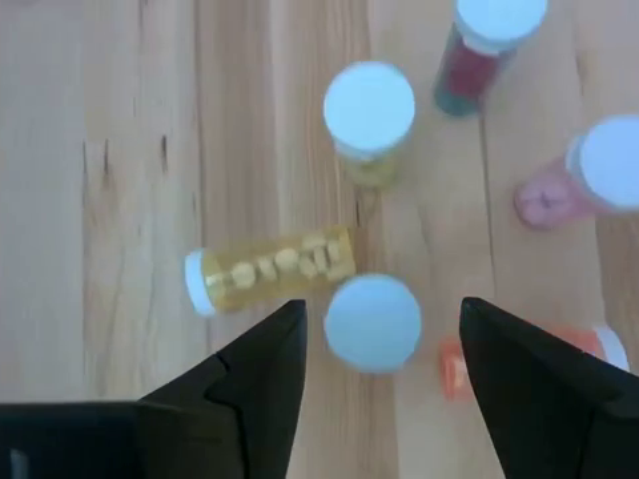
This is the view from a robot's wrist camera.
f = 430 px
The white round cap at (x=627, y=155): how do the jaws need to move on all three axes to get there? A rough figure will do. Answer: Move 7 cm to the right, 4 cm up and 2 cm forward.
From the tips of the fingers, how far forward along the approach axis is the yellow bottle at (x=246, y=274)? A rough figure will do. Answer: It's 7 cm.
Need the left-right offset of the yellow bottle at (x=246, y=274) wrt the fingertips. A rough figure will do. Answer: 5 cm to the left to line up with the yellow bottle at (x=246, y=274).
